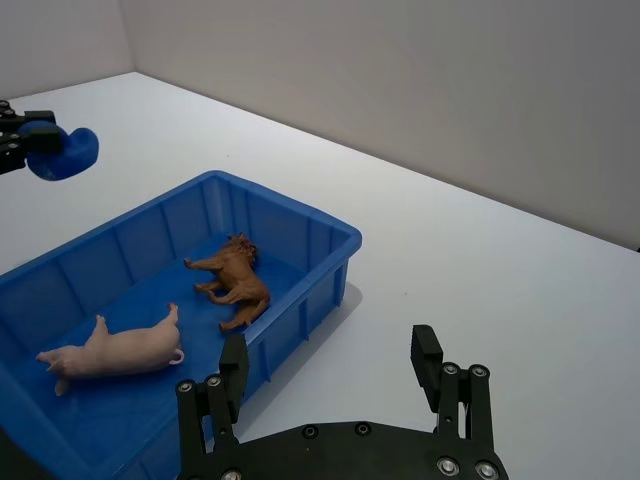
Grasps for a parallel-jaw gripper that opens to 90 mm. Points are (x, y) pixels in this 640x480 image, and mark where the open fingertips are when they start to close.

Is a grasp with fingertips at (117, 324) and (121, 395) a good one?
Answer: Yes

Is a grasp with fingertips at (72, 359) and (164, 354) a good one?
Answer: No

